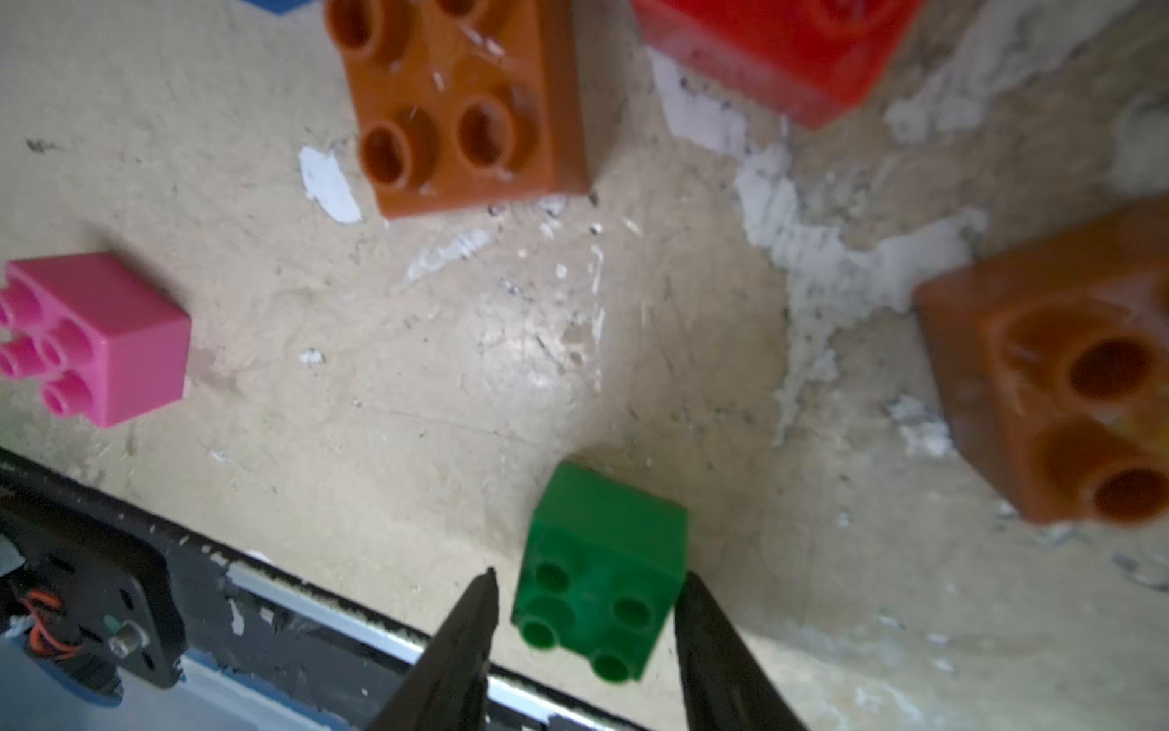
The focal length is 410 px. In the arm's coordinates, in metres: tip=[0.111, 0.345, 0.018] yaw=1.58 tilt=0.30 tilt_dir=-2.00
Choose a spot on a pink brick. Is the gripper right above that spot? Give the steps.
Pink brick: at (101, 342)
Where the gripper would land: (584, 598)
Error right in the image ≈ -0.122 m
Error up in the image ≈ 0.049 m
Image right, in the arm's axes = (cos(yaw), sin(yaw)) = (cos(1.58), sin(1.58)) = (-0.009, 1.000)
Image up, in the arm's axes = (-sin(yaw), cos(yaw)) = (-1.000, -0.009)
Move = error right × image right + error up × image up = -0.122 × (-0.009, 1.000) + 0.049 × (-1.000, -0.009) = (-0.048, -0.122) m
Target = tip + move = (0.111, 0.345) + (-0.048, -0.122) = (0.063, 0.223) m
Length of the move = √((-0.048)² + (-0.122)²) = 0.131 m
Lined up (within 0.02 m)? 0.131 ≥ 0.02, so no
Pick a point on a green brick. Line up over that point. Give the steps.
Green brick: at (601, 571)
Where the gripper would land: (584, 598)
Error right in the image ≈ 0.005 m
Error up in the image ≈ 0.015 m
Image right, in the arm's axes = (cos(yaw), sin(yaw)) = (cos(1.58), sin(1.58)) = (-0.009, 1.000)
Image up, in the arm's axes = (-sin(yaw), cos(yaw)) = (-1.000, -0.009)
Move = error right × image right + error up × image up = 0.005 × (-0.009, 1.000) + 0.015 × (-1.000, -0.009) = (-0.015, 0.005) m
Target = tip + move = (0.111, 0.345) + (-0.015, 0.005) = (0.096, 0.350) m
Length of the move = √((-0.015)² + 0.005²) = 0.016 m
Lined up before the move (within 0.02 m)? 0.016 < 0.02, so yes
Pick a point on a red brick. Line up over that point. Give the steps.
Red brick: at (777, 50)
Where the gripper would land: (584, 598)
Error right in the image ≈ 0.025 m
Error up in the image ≈ 0.096 m
Image right, in the arm's axes = (cos(yaw), sin(yaw)) = (cos(1.58), sin(1.58)) = (-0.009, 1.000)
Image up, in the arm's axes = (-sin(yaw), cos(yaw)) = (-1.000, -0.009)
Move = error right × image right + error up × image up = 0.025 × (-0.009, 1.000) + 0.096 × (-1.000, -0.009) = (-0.096, 0.024) m
Target = tip + move = (0.111, 0.345) + (-0.096, 0.024) = (0.015, 0.369) m
Length of the move = √((-0.096)² + 0.024²) = 0.099 m
Lined up before the move (within 0.02 m)? 0.099 ≥ 0.02, so no
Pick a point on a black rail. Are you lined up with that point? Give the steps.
Black rail: at (254, 601)
Where the gripper would land: (584, 598)
Error right in the image ≈ -0.136 m
Error up in the image ≈ -0.055 m
Image right, in the arm's axes = (cos(yaw), sin(yaw)) = (cos(1.58), sin(1.58)) = (-0.009, 1.000)
Image up, in the arm's axes = (-sin(yaw), cos(yaw)) = (-1.000, -0.009)
Move = error right × image right + error up × image up = -0.136 × (-0.009, 1.000) + (-0.055) × (-1.000, -0.009) = (0.056, -0.136) m
Target = tip + move = (0.111, 0.345) + (0.056, -0.136) = (0.167, 0.209) m
Length of the move = √(0.056² + (-0.136)²) = 0.147 m
Lined up (within 0.02 m)? 0.147 ≥ 0.02, so no
